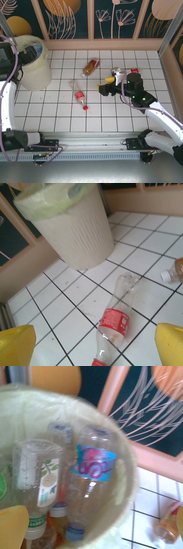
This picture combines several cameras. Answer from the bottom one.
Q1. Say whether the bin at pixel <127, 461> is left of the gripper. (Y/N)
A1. N

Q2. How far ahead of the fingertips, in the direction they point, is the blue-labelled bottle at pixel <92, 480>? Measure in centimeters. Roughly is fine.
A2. About 13 cm, forward only.

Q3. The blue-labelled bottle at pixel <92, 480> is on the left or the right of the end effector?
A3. Hmm, left.

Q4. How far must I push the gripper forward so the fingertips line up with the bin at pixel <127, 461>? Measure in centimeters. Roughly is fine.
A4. It's 15 cm.

